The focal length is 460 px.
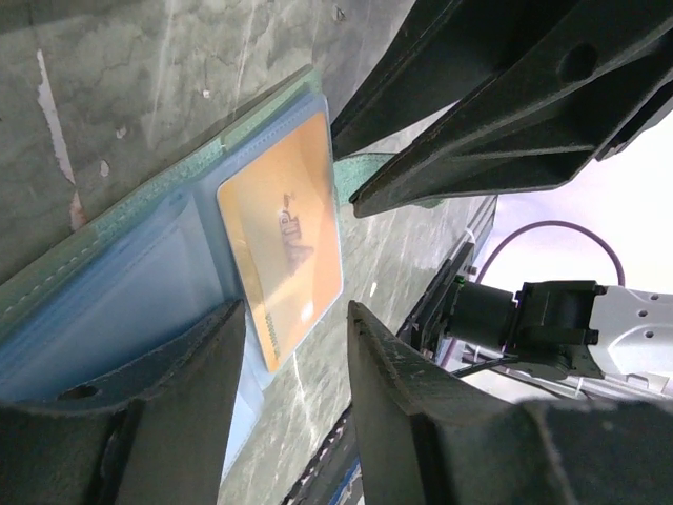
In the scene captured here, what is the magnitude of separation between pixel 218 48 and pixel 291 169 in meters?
0.047

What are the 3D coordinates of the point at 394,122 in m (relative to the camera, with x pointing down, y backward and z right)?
(-0.049, -0.172, 0.022)

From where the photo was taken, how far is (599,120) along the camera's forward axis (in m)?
0.143

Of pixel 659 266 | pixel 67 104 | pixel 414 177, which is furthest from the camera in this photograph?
pixel 659 266

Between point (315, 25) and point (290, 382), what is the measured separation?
14.8 centimetres

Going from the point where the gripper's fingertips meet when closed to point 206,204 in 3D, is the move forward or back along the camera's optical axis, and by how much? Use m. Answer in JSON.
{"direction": "back", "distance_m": 0.026}

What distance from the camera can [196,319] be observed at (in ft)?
0.423

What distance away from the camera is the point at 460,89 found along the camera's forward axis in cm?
17.4

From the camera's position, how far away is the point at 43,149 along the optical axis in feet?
0.275

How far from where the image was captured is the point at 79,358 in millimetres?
97

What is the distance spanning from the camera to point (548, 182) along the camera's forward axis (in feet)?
0.545

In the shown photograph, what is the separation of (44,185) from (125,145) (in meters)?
0.021

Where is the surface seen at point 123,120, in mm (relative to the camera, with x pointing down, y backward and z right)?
(-29, -98, -48)

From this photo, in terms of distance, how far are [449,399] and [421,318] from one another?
1.136 feet

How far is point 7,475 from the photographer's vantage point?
0.035 meters

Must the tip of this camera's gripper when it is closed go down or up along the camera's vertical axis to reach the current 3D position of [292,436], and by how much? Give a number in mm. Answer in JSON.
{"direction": "down", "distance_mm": 73}

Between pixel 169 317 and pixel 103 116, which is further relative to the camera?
pixel 169 317

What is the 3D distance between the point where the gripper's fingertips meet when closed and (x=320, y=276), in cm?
4.3

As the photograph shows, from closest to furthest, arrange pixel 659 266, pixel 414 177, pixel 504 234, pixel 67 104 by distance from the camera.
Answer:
pixel 67 104, pixel 414 177, pixel 659 266, pixel 504 234

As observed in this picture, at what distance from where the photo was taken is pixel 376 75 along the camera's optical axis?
0.504 feet

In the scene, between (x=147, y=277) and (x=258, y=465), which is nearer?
(x=147, y=277)

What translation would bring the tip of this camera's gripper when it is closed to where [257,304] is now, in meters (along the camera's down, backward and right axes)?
(-0.001, -0.004, -0.012)

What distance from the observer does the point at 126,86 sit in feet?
0.319

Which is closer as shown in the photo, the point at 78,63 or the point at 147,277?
the point at 78,63

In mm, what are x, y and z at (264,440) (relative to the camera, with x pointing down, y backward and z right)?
(83, -199, -32)

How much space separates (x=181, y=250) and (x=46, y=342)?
3.9cm

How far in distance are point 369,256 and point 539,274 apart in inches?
22.08
